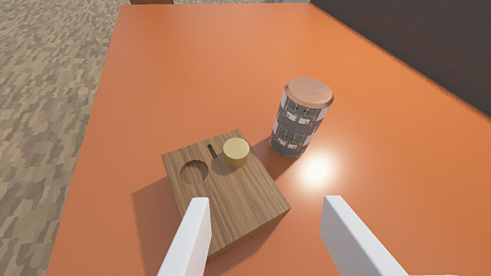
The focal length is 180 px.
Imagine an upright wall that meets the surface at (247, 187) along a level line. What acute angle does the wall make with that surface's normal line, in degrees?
0 deg
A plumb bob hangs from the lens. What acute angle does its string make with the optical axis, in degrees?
39 deg
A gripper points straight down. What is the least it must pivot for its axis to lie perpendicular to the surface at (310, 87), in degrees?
0 deg
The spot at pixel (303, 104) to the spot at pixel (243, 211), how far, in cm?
14.5 centimeters
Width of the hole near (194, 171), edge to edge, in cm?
3.5 centimeters
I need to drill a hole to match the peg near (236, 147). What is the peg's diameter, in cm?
3.3 centimeters
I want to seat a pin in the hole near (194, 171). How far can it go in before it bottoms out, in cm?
0.9 centimeters
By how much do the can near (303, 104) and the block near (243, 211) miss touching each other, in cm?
5.4 centimeters
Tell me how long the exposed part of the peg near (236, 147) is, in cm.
2.0 centimeters
